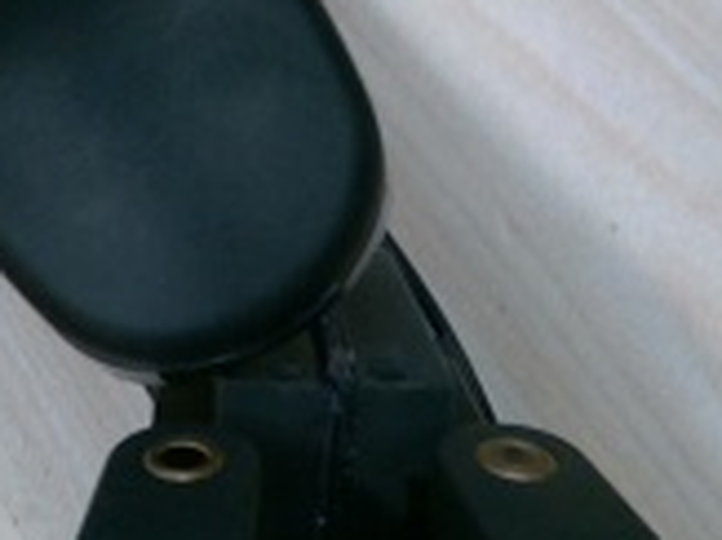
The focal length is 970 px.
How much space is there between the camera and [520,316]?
176mm

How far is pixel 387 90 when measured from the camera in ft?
0.626

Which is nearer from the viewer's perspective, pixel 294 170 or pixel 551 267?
pixel 294 170

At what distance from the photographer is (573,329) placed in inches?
6.89

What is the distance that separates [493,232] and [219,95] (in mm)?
86

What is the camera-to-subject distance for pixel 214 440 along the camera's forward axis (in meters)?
0.072

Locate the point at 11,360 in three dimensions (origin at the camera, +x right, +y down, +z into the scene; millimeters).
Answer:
(-68, 18, 181)

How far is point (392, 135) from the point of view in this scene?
0.618 feet

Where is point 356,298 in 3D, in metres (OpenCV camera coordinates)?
(-0.001, 0.003, 0.095)

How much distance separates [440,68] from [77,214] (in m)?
0.105

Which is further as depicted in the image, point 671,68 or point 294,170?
point 671,68

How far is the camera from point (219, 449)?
71 millimetres

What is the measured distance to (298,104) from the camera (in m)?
0.104

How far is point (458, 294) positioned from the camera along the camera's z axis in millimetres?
178

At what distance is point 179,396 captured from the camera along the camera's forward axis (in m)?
0.092

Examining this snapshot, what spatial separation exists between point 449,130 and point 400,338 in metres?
0.107

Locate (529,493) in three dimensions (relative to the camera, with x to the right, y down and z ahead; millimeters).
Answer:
(11, 16, 70)

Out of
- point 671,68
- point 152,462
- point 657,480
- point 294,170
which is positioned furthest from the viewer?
point 671,68

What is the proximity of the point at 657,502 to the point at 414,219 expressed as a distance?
2.48 inches

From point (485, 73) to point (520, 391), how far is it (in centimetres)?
6.2

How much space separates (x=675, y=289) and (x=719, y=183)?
2.1 centimetres

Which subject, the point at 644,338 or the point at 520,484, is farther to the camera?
the point at 644,338

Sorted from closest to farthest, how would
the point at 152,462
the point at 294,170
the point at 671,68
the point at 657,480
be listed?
the point at 152,462
the point at 294,170
the point at 657,480
the point at 671,68
